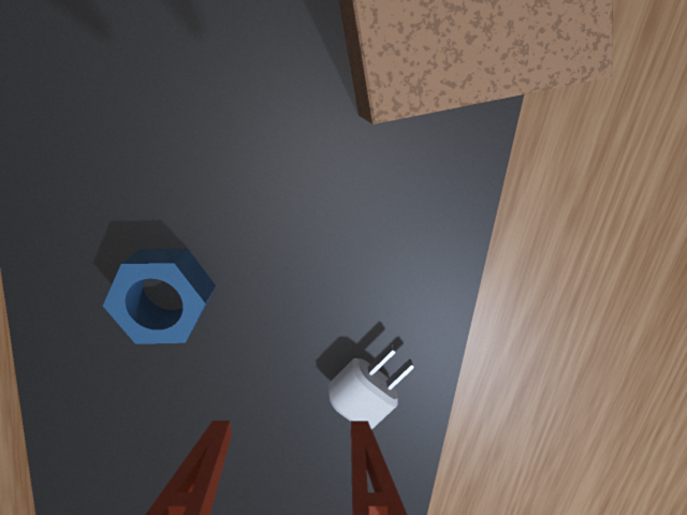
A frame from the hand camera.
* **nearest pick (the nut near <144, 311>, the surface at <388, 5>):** The surface at <388, 5>.
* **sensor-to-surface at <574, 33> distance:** 12.8 cm.
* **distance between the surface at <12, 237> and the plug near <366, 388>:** 17.7 cm.
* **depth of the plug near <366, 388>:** 21.5 cm.
